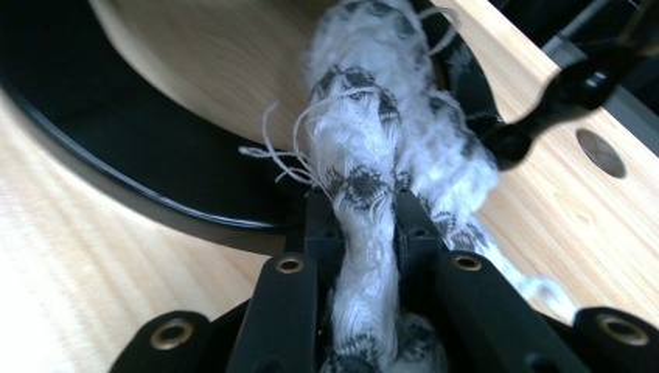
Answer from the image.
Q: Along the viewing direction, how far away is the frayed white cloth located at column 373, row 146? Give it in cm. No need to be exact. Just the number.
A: 9
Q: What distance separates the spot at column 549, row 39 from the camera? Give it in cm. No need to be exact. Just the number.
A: 131
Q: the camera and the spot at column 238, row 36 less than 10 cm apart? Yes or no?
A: No.
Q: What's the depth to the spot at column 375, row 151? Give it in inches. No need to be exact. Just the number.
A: 4
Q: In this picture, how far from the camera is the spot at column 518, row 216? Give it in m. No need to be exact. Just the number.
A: 0.18
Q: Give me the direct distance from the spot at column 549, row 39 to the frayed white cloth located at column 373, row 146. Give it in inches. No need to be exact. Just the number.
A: 63
